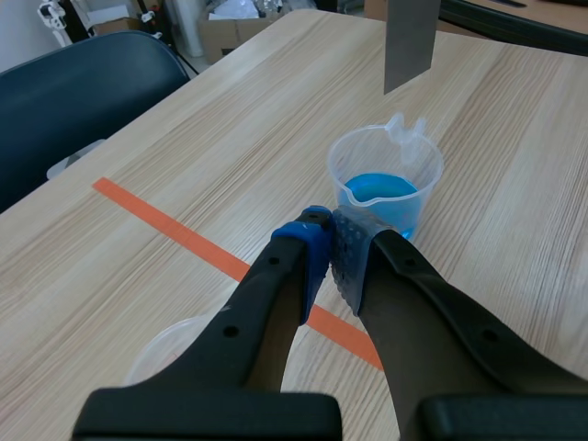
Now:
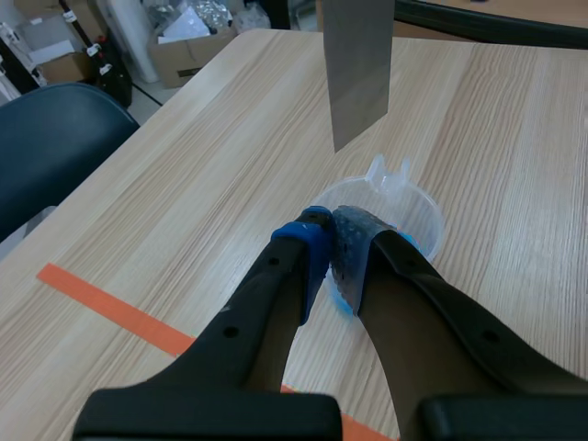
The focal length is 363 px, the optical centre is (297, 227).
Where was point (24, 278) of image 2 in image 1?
[81, 186]
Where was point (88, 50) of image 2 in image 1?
[143, 16]
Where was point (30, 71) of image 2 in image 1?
[87, 28]
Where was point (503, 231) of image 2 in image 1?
[498, 199]
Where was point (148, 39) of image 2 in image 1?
[199, 14]
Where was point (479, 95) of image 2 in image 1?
[500, 87]
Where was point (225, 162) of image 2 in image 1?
[264, 116]
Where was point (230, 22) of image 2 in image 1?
[279, 8]
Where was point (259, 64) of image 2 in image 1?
[305, 39]
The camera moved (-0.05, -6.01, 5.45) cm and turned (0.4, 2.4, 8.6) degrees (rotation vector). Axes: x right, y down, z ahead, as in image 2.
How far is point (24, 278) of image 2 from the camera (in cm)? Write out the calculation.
In image 1: (81, 186)
Lens distortion: small
With the camera's turn undone = (81, 186) rotated by (-0.4, -2.4, -8.6) degrees = (56, 222)
Disparity in y = 222 − 278 = -56 px
Pixels from centre = 222 − 227 = -5 px
Depth = (focal length × move down − pixels from centre × move ahead) ÷ disparity = (363 × (-6.01) − (-5) × 5.45) ÷ (-56) = (-2181.63 − (-27.25)) ÷ (-56) = -2154.38 ÷ (-56) = 38.5 cm
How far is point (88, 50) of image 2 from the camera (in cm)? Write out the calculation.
In image 1: (143, 16)
Lens distortion: small
With the camera's turn undone = (143, 16) rotated by (-0.4, -2.4, -8.6) degrees = (95, 42)
Disparity in y = 42 − 50 = -8 px, too small to triangulate
Estimated depth ≈ 160.0 cm
